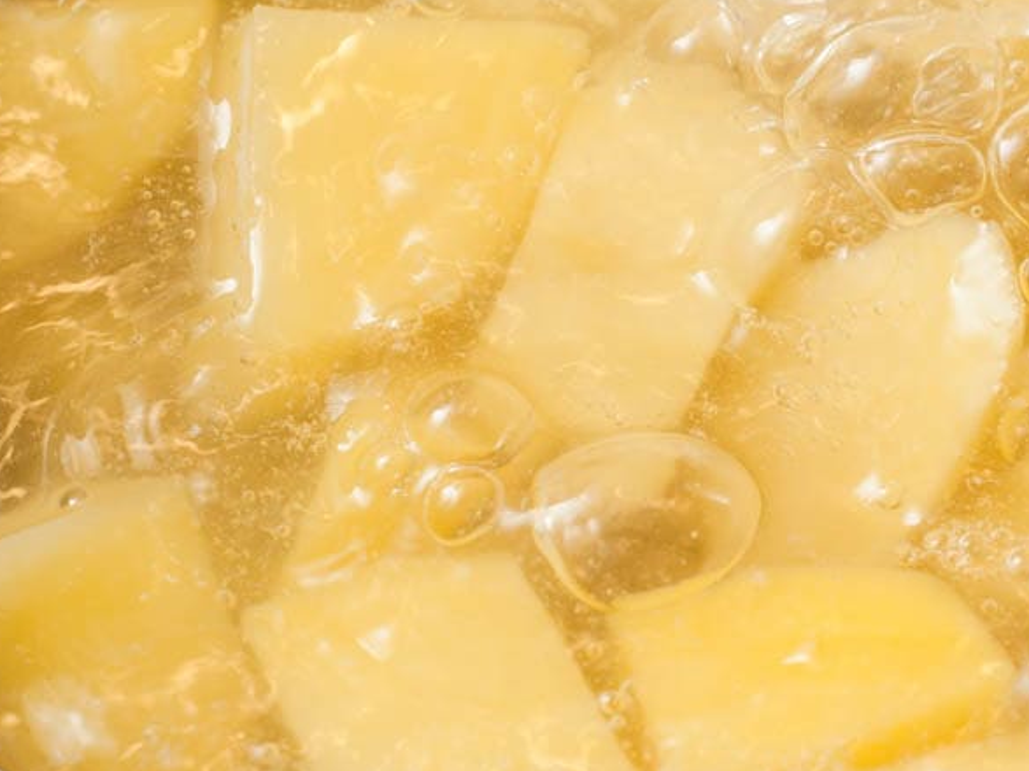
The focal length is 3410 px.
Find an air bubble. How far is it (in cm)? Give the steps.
Position in the image: (644, 517)
Edges: (532, 530), (761, 505)
Size in pixels = sqrt((761 - 532)^2 + (530 - 505)^2) = 230 px
True size: about 2.1 cm
Depth = focal length * true size / size in pixels = 3410 * 2.1 / 230 = 31.1 cm
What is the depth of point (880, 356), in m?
0.318
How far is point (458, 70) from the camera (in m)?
0.330
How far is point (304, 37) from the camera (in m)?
0.329
